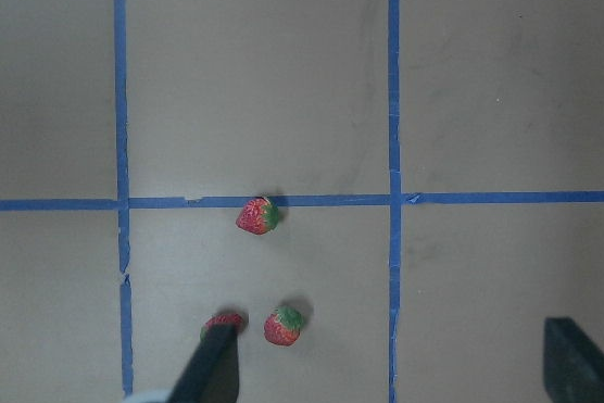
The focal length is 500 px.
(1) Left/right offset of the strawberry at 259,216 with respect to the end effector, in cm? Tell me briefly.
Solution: 9.2 centimeters to the left.
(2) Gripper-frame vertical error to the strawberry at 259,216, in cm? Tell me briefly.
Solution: Go 2.7 centimeters down.
